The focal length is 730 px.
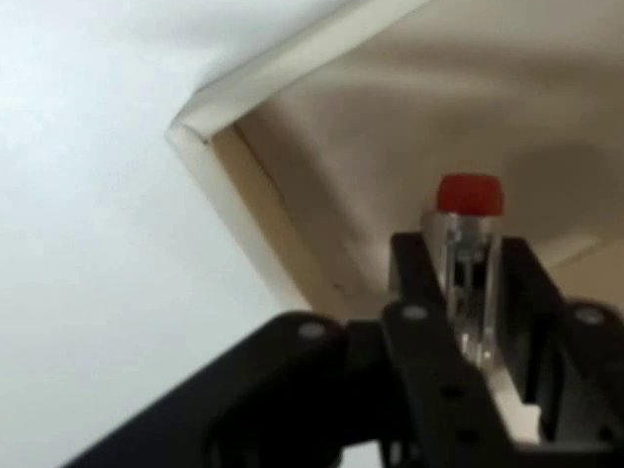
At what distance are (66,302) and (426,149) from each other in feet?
0.34

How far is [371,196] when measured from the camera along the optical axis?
7.30 inches

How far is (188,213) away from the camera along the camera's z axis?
0.618ft

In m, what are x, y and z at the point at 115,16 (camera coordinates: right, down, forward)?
(-0.046, -0.051, 0.168)

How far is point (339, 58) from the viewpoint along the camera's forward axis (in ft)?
0.56

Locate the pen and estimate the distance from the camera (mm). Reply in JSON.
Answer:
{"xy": [469, 197], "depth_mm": 161}

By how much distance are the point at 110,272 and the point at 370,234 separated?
0.229 ft

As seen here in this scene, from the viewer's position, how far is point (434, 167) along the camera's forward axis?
18.2 centimetres

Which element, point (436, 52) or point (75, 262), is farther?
point (75, 262)

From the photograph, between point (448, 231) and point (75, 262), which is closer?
point (448, 231)

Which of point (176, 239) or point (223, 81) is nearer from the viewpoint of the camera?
point (223, 81)

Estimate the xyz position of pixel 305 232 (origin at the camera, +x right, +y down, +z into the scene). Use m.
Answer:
(-0.002, -0.001, 0.189)

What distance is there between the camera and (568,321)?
127 mm

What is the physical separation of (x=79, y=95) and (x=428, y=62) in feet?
0.28

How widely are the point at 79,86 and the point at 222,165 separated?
1.67 inches

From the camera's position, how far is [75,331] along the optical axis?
202 mm

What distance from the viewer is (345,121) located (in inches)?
6.95

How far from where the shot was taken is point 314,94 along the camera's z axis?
0.17 metres
